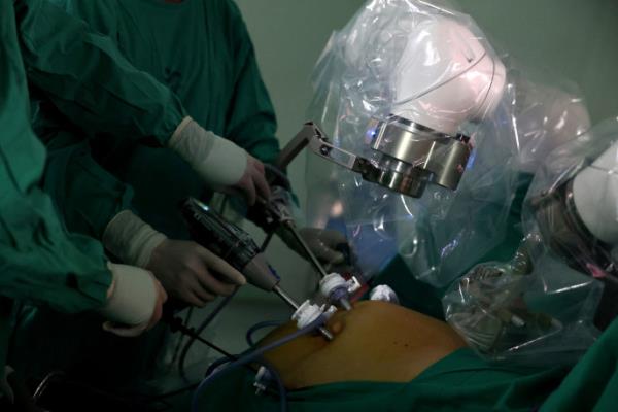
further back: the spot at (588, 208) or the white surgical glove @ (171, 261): The white surgical glove @ (171, 261).
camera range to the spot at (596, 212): 1051 mm.
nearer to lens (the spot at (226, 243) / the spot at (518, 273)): The spot at (518, 273).
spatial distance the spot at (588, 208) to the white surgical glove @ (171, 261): 644 mm.
